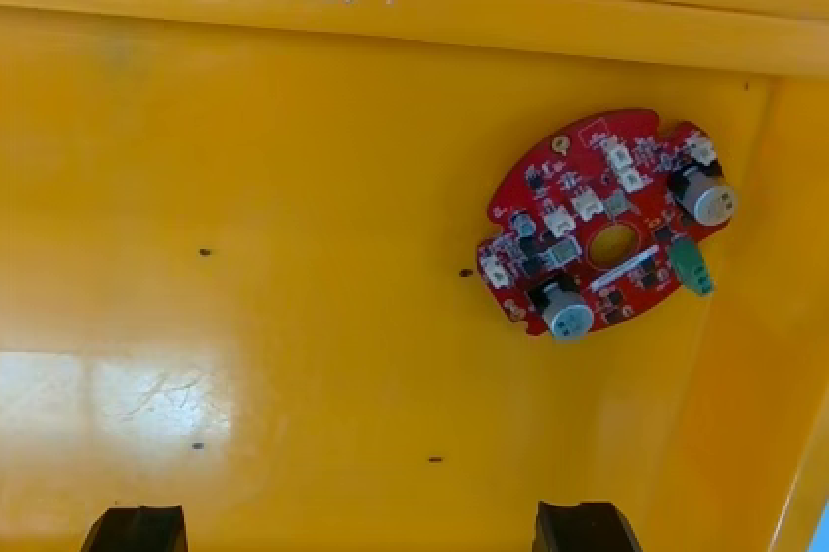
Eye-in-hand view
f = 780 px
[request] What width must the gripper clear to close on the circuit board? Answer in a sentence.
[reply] The breadth of the circuit board is about 8.8 centimeters.
